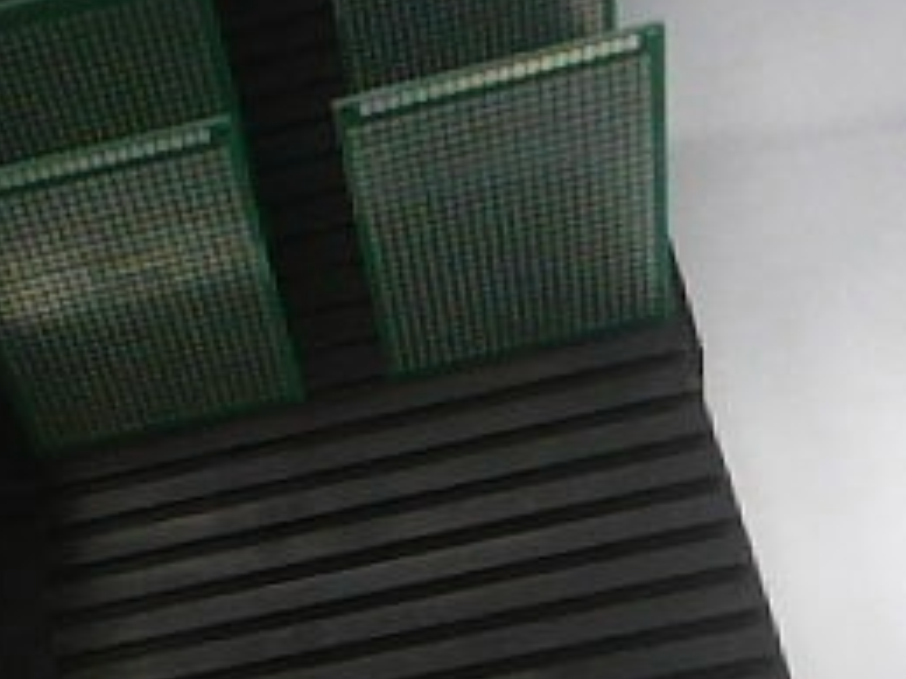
Depth to the green perforated circuit board near (x=508, y=197), please.
~0.33 metres
How wide is the green perforated circuit board near (x=508, y=197) from the gripper's point of view?
~0.06 metres
